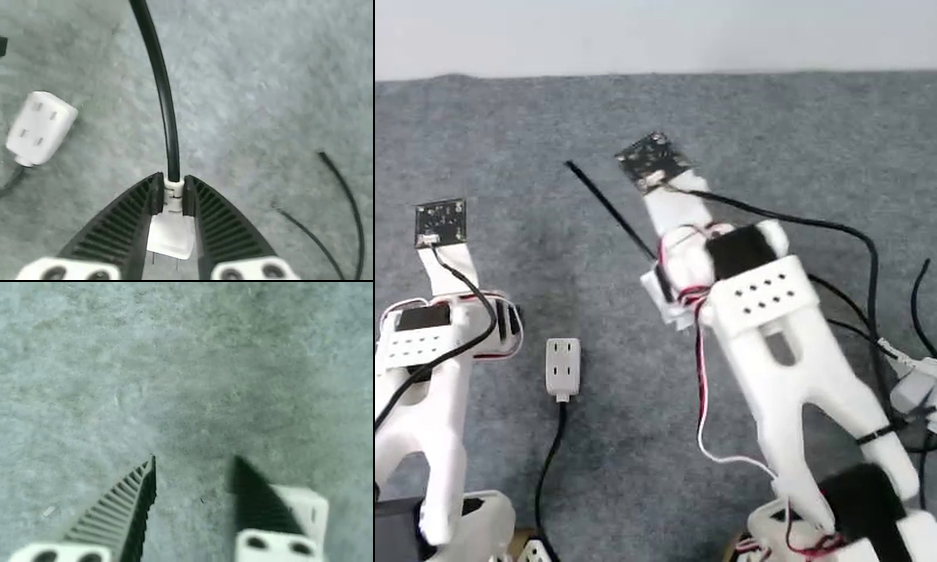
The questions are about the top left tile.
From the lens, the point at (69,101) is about 21.7 centimetres away.
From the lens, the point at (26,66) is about 21.5 centimetres away.
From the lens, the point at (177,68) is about 21.7 centimetres away.
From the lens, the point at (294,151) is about 22.6 centimetres away.
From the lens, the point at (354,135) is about 22.7 centimetres away.
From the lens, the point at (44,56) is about 21.5 centimetres away.
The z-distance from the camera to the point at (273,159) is 22.6 centimetres.
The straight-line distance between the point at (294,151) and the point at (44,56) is 22.1 centimetres.
